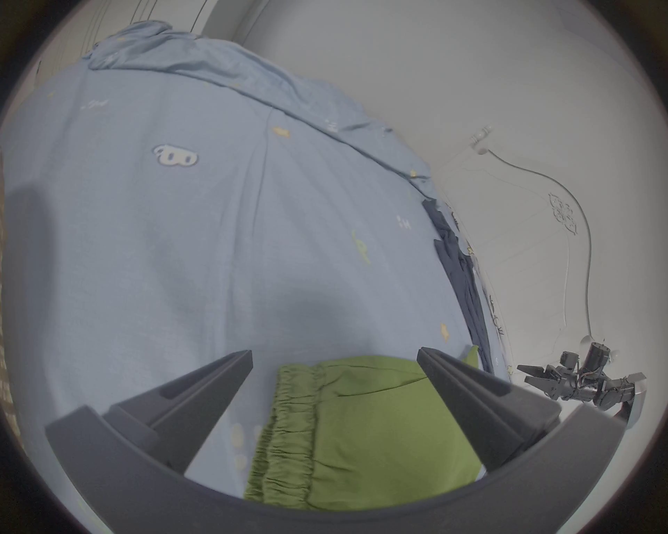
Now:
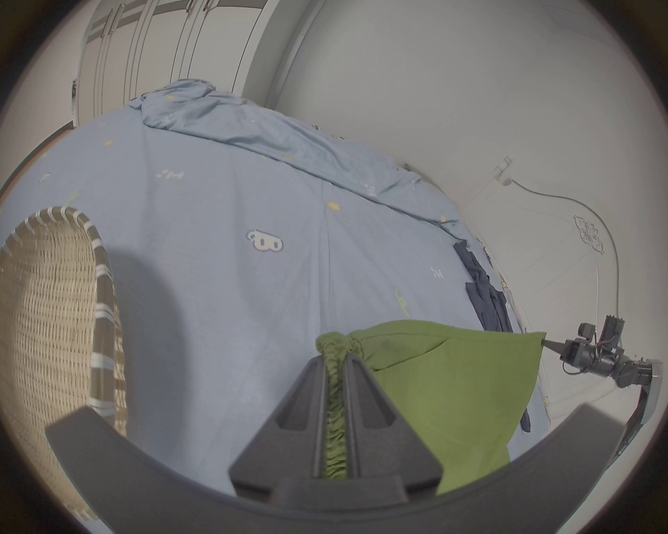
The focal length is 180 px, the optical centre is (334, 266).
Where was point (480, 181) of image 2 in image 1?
[454, 147]
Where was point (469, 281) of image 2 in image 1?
[437, 238]
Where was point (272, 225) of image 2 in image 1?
[191, 139]
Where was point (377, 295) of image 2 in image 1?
[326, 231]
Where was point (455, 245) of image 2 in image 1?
[424, 202]
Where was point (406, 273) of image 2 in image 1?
[367, 214]
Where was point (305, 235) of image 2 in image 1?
[233, 152]
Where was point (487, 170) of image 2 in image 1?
[463, 138]
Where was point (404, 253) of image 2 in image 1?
[366, 194]
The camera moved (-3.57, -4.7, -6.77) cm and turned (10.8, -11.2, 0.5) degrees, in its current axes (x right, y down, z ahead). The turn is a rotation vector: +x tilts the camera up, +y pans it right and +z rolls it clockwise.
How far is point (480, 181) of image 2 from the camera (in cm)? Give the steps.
Same point in image 1: (454, 147)
Lens distortion: too large to triangulate
Depth by eye ≈ 98.9 cm
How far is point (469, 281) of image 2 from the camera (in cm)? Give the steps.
Same point in image 1: (437, 238)
Lens distortion: too large to triangulate
Depth by eye ≈ 51.8 cm
